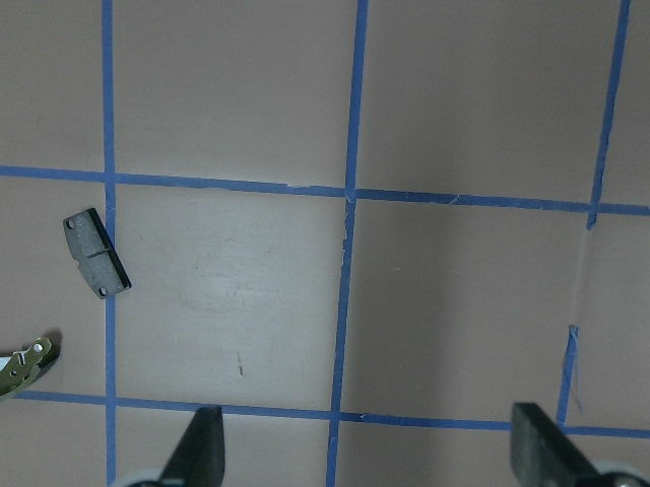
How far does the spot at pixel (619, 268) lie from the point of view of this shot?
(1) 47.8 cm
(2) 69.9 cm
(1)
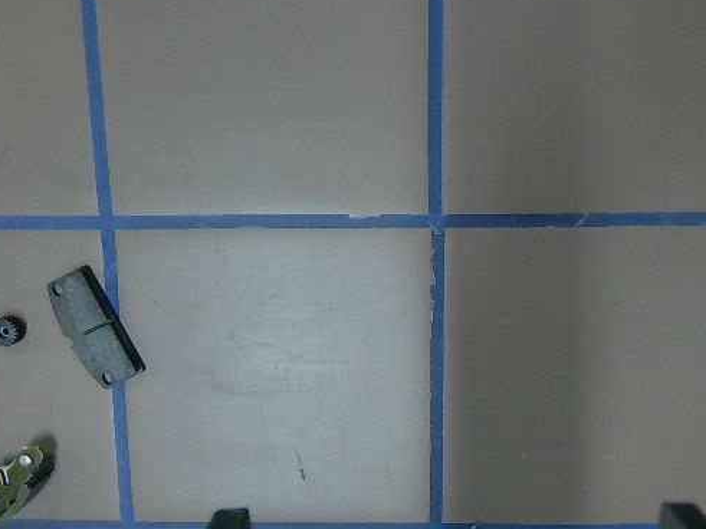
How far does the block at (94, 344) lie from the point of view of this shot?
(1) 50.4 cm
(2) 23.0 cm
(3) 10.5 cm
(1)
